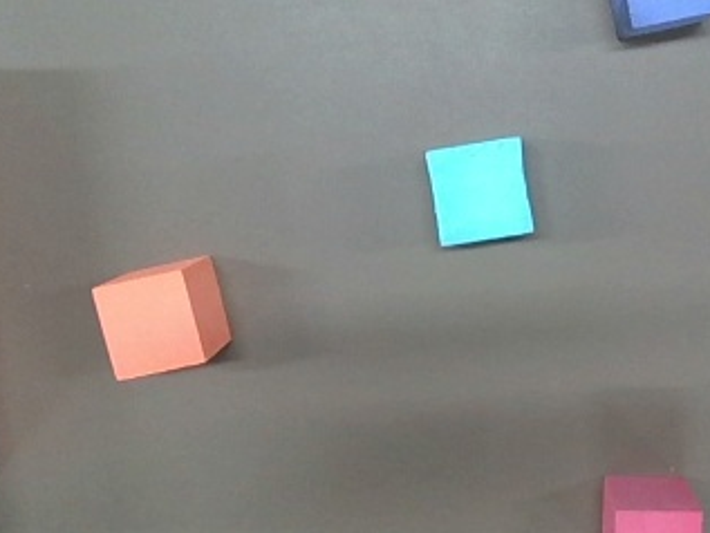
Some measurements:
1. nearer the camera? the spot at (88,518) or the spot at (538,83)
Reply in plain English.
For the spot at (88,518) versus the spot at (538,83), closer to the camera is the spot at (538,83).
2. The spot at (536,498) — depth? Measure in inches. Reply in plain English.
Relative to the camera, the spot at (536,498) sits at a depth of 24.4 inches.
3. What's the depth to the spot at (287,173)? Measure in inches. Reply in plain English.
From where the picture was taken, the spot at (287,173) is about 23.9 inches away.
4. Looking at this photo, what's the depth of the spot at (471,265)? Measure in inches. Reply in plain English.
The camera is separated from the spot at (471,265) by 23.5 inches.
